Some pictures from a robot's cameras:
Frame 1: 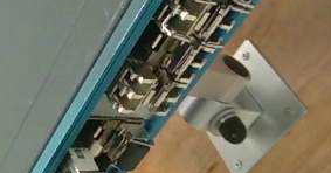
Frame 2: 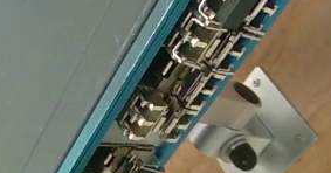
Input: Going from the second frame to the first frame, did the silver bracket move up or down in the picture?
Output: Up.
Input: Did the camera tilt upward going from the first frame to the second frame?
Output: Yes.
